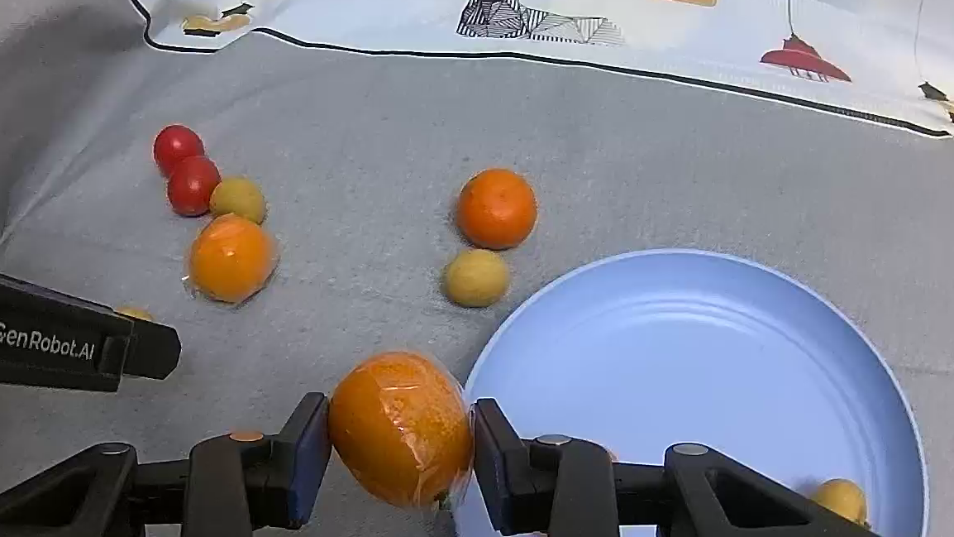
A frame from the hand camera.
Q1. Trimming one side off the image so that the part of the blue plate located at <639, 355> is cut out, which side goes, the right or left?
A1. right

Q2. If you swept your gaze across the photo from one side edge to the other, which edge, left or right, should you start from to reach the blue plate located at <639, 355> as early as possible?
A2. right

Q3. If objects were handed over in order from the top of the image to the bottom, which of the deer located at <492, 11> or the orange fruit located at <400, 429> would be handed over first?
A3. the deer

